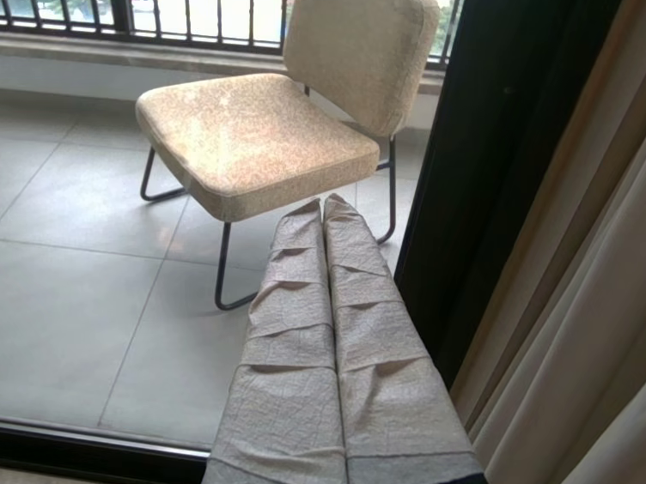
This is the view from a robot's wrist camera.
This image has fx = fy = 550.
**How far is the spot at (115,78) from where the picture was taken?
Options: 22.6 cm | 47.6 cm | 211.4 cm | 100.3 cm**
211.4 cm

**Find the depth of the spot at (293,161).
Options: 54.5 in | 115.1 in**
54.5 in

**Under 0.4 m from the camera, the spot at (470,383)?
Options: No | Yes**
No

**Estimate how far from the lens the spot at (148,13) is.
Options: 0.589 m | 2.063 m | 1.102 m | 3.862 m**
2.063 m

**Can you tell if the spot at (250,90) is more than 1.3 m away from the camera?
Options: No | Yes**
Yes

